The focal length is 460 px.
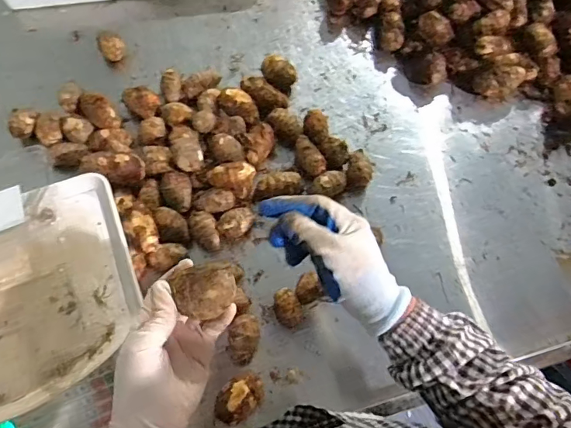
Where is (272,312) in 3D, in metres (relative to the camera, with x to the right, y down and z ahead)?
(-0.017, 0.134, 0.624)

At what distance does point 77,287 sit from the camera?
500mm

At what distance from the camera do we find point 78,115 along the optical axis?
700 millimetres

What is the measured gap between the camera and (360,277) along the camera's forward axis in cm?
40.2

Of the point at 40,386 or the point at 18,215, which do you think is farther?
the point at 18,215

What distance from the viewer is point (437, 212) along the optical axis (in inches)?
27.77

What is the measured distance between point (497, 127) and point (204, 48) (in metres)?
0.52

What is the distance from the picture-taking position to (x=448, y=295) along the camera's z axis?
64.3 centimetres

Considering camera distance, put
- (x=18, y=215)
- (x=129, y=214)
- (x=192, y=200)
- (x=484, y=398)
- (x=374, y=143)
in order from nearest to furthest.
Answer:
(x=484, y=398) < (x=18, y=215) < (x=129, y=214) < (x=192, y=200) < (x=374, y=143)

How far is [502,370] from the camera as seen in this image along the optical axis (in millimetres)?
380

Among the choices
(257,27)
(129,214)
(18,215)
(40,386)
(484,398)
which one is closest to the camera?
(484,398)

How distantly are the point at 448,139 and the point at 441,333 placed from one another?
0.42 metres

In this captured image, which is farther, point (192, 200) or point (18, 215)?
point (192, 200)

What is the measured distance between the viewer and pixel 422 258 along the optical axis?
65.3cm

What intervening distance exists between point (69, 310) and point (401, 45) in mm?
656

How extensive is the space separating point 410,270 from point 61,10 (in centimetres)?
72.9

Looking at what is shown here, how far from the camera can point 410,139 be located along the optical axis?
0.75m

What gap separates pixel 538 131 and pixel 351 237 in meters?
0.55

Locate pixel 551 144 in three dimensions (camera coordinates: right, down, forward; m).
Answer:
(0.449, -0.117, 0.772)

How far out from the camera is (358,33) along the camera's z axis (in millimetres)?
831

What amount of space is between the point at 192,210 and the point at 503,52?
568 mm

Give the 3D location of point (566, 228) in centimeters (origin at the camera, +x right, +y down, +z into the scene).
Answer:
(43.2, 2.2, 70.1)

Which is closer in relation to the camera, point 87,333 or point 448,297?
point 87,333
